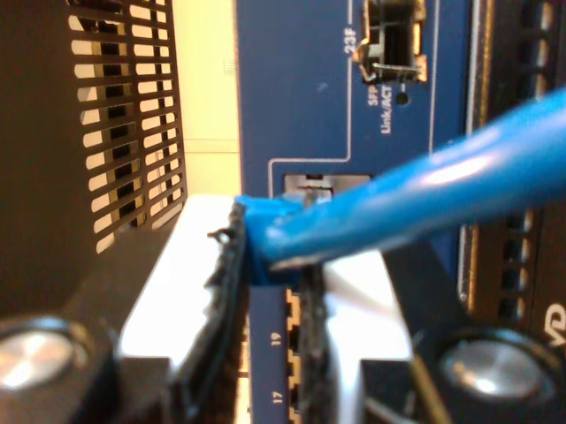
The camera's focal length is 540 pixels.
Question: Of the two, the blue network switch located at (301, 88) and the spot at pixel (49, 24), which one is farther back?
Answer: spot at pixel (49, 24)

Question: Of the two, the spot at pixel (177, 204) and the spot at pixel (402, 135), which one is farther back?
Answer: spot at pixel (177, 204)

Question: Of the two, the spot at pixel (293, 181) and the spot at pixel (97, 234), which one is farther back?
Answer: spot at pixel (97, 234)

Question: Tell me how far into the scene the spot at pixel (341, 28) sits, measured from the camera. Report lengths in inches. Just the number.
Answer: 4.5

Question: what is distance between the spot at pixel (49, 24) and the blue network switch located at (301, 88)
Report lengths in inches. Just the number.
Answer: 10.8

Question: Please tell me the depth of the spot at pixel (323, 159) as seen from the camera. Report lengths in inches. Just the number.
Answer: 4.8

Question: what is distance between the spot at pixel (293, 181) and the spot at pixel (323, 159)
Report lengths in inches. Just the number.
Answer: 0.3

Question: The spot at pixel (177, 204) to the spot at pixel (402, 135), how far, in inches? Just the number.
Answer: 18.6

